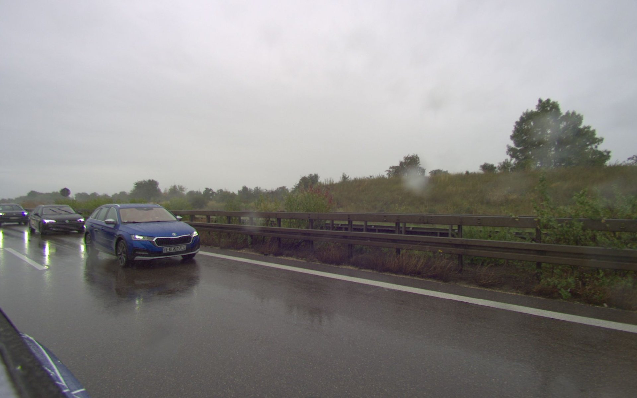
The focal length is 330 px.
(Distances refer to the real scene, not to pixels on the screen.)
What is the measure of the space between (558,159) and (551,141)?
2.66 m

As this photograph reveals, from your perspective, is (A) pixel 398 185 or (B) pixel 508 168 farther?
(A) pixel 398 185

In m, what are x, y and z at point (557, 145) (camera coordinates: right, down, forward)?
(30.30, -6.36, 41.05)

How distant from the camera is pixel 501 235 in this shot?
23.7 ft

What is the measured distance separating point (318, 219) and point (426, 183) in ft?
107

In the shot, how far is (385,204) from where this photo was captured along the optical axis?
36349 millimetres

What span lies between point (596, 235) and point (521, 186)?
30.2 meters

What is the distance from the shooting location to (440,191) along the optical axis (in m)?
35.5

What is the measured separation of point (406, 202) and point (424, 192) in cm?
281

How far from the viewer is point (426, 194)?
35.5 m

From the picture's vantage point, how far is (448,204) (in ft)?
105

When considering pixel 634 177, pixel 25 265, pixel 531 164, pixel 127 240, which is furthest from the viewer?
pixel 531 164

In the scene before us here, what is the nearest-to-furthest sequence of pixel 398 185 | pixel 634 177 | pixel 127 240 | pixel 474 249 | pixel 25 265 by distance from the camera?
pixel 474 249
pixel 127 240
pixel 25 265
pixel 634 177
pixel 398 185

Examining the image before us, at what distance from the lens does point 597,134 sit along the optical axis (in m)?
46.6

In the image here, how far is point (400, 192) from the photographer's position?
3807cm

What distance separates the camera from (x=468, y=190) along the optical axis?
109ft

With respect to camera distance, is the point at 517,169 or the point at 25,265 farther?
the point at 517,169

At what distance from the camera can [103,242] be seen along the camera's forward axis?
27.9 feet

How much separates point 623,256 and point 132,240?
9.25 m

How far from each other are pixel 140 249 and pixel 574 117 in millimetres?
51030

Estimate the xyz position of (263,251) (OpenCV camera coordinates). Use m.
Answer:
(-1.44, 1.49, 9.53)

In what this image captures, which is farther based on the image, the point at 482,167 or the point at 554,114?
the point at 554,114

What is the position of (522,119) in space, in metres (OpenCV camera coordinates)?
(27.85, -10.13, 44.19)
